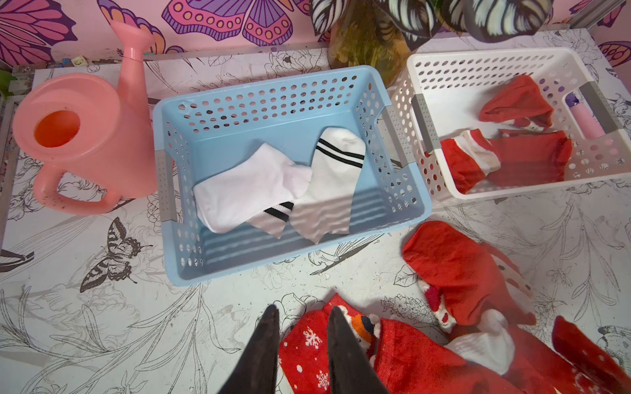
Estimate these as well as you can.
Question: Which appears later when sweeping across the photo from right to left, the white black-striped sock at pixel [320, 212] or the pink watering can at pixel [82, 125]?
Answer: the pink watering can

Question: Where would you grab the white basket at pixel [448, 84], its right or left side, to pull it in toward the middle of the image?
Answer: left

Question: After a quarter turn clockwise of the image, which of the pink watering can at pixel [82, 125] or the white black-striped sock at pixel [320, 212] lies closer to the right edge?
Answer: the pink watering can

Question: If the white black-striped sock at pixel [320, 212] were packed so it is in the same image column as the pink watering can at pixel [82, 125], would that mean pushing it right?
Answer: no

Question: Which direction, left or right, would a camera pan that heads toward the white basket at pixel [448, 84]?
Answer: right

